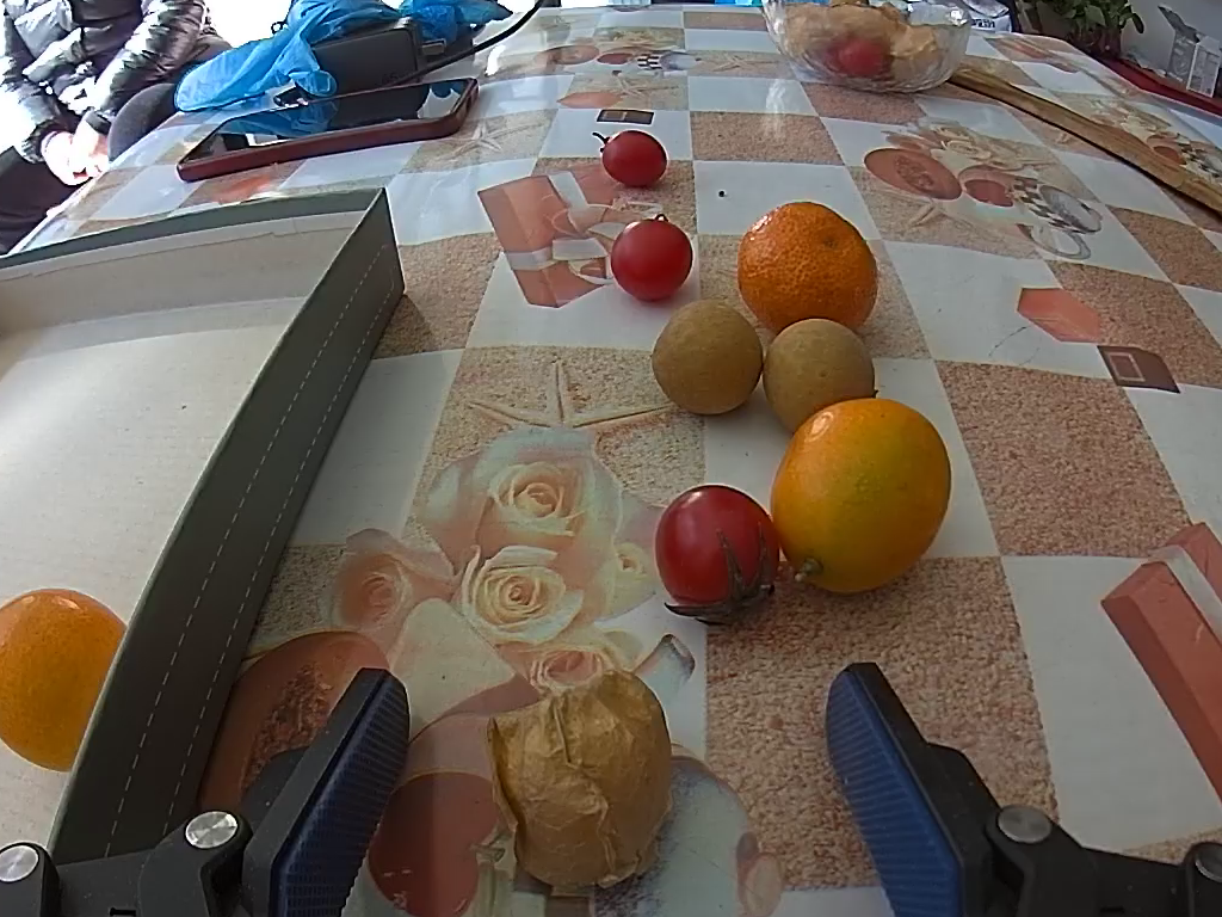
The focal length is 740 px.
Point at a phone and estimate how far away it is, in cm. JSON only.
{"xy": [329, 127], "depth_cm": 31.9}
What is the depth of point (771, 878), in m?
0.101
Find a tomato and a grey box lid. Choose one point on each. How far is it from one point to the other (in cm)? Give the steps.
Tomato: pixel (714, 551), depth ≈ 12.2 cm
Grey box lid: pixel (252, 467), depth ≈ 13.3 cm
Offset across the image ≈ 8.9 cm
Depth offset = 13.3 - 12.2 = 1.1 cm
Straight-line distance = sqrt(offset across the image^2 + depth offset^2) = sqrt(8.9^2 + 1.1^2) = 9.0 cm
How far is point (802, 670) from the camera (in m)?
0.126
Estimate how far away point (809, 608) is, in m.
0.134
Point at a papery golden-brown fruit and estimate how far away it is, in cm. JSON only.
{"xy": [582, 783], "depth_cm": 9.1}
